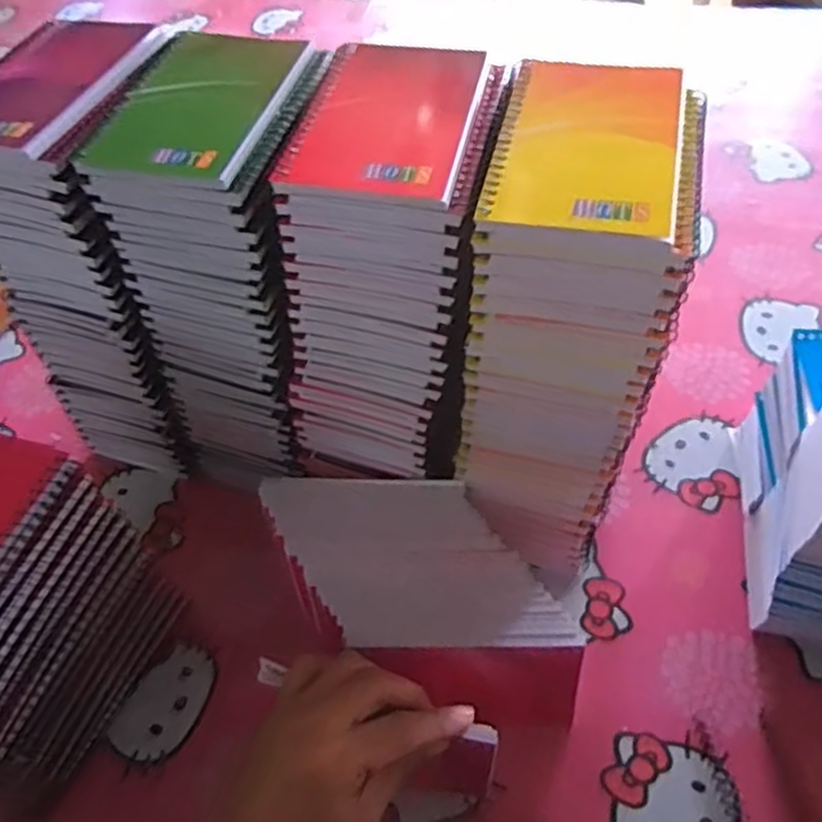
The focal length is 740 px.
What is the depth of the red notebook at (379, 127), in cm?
36.8
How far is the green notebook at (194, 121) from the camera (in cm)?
39.2
